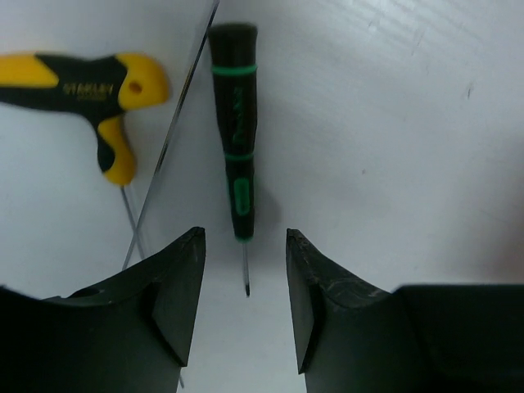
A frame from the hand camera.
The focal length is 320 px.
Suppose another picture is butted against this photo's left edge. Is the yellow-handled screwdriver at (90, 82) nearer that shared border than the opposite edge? yes
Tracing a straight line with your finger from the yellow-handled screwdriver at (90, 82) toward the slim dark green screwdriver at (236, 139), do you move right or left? right
